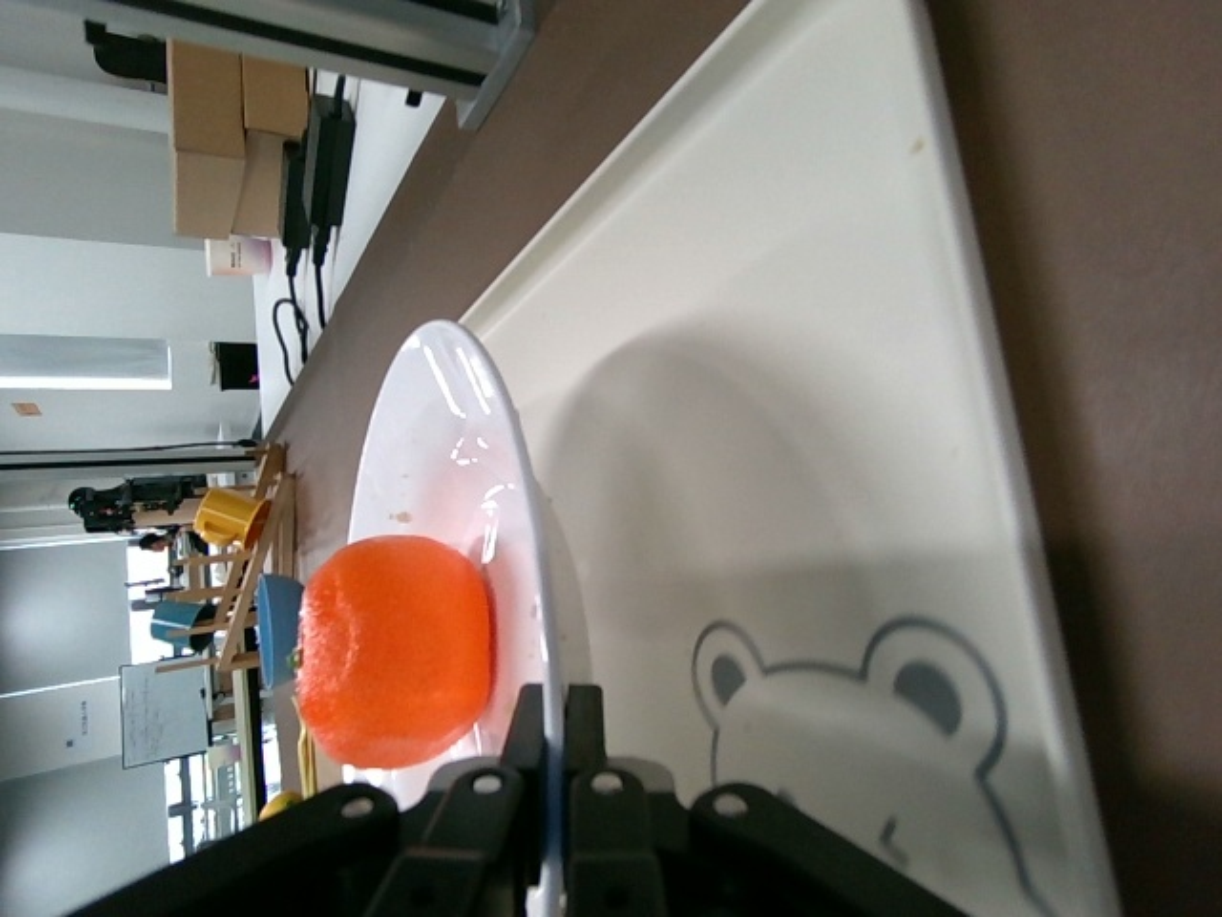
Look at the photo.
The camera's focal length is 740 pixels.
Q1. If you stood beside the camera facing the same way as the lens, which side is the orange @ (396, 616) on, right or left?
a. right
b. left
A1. b

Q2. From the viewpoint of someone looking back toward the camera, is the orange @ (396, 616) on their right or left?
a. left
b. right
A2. b

